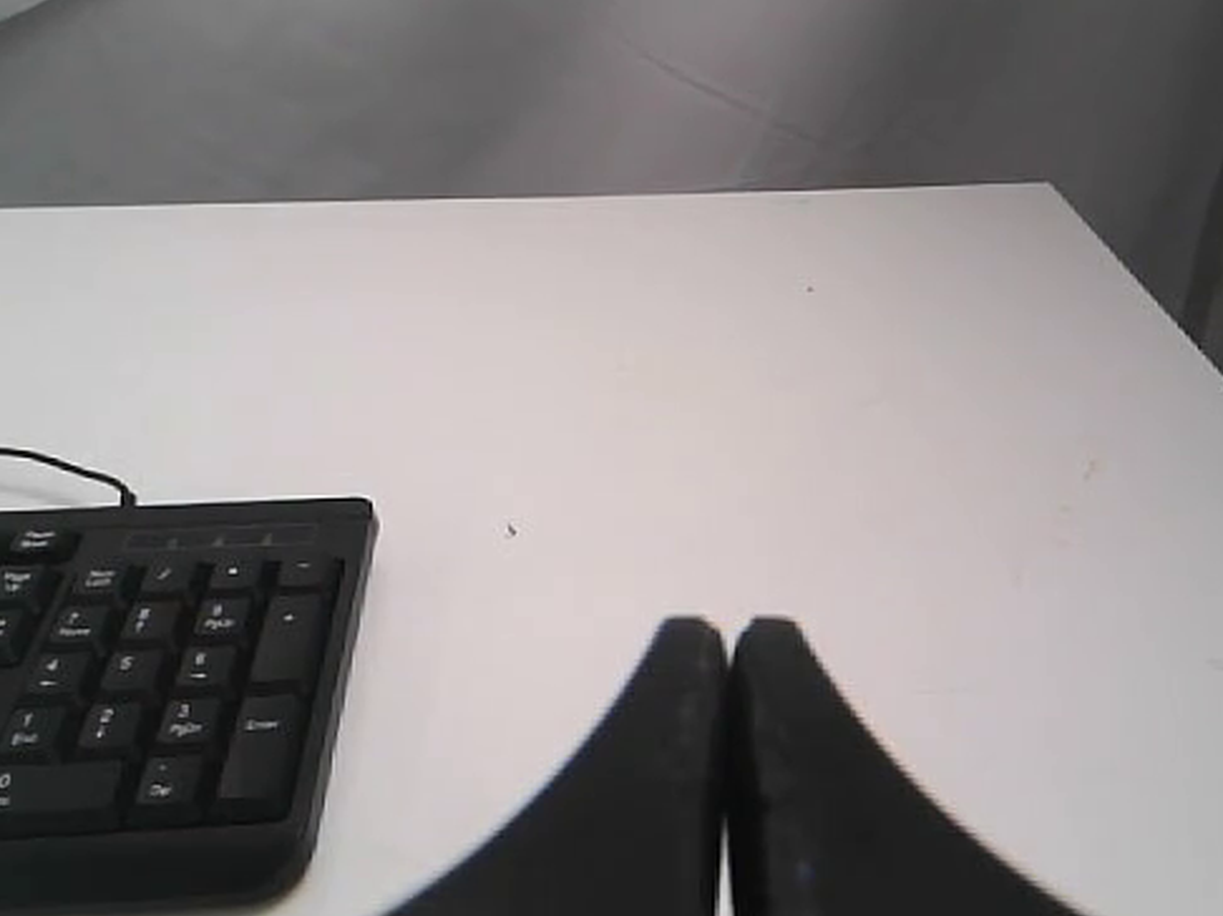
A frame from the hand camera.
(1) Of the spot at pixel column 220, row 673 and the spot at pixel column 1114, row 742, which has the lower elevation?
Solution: the spot at pixel column 1114, row 742
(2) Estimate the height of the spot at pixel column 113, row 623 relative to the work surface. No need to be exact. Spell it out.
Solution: two centimetres
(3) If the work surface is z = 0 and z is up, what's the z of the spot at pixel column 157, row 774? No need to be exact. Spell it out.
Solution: two centimetres
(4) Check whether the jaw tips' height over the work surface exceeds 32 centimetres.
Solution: no
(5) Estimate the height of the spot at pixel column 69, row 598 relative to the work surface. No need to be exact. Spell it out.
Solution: two centimetres
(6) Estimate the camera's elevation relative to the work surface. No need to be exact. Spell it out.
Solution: twenty-six centimetres
